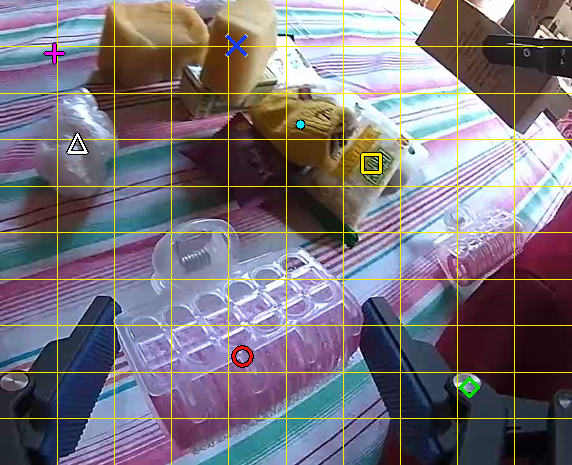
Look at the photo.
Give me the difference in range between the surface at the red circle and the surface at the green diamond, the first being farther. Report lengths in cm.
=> Around 2.4cm, I think.
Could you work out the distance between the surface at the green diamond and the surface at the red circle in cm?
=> 5.7cm
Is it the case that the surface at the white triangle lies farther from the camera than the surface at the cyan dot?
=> No.
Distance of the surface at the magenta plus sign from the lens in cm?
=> Roughly 24.9cm from the viewpoint.
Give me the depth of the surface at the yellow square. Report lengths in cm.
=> The camera is 23.6cm from the surface at the yellow square.
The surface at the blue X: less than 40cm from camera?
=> Yes.
